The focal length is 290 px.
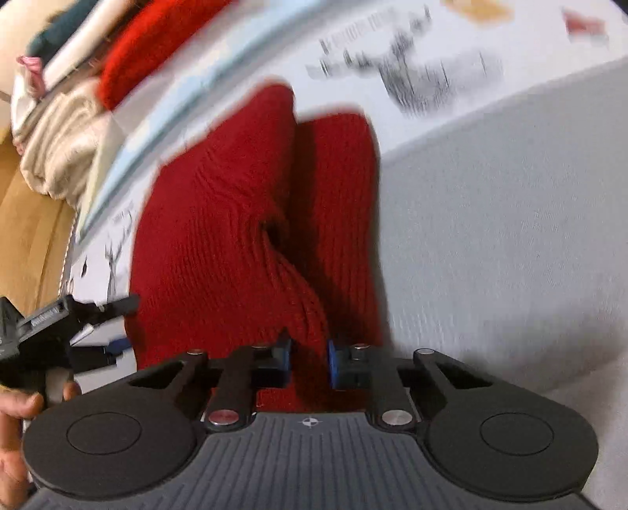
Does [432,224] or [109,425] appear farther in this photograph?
[432,224]

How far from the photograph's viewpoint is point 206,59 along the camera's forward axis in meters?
0.574

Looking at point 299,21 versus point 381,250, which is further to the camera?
point 299,21

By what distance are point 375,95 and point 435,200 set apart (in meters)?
0.150

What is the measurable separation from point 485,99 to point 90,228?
3.576 feet

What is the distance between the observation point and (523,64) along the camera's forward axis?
7.28 inches

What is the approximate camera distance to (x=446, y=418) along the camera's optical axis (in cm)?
5.4

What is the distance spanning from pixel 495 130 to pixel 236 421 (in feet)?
0.865

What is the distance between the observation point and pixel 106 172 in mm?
727

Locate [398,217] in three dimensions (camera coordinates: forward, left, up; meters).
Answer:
(0.224, -0.068, 0.036)

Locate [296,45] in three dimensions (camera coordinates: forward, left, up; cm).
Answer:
(40.4, 2.8, 37.4)

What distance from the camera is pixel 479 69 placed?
0.700ft

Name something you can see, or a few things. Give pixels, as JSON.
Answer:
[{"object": "wooden floor", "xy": [27, 235]}]

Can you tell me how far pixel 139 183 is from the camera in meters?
0.589

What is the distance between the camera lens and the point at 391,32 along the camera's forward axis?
0.963 feet

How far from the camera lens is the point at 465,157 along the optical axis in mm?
204

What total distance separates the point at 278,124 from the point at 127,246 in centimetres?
46.8

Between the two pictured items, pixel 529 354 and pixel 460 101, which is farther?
pixel 460 101
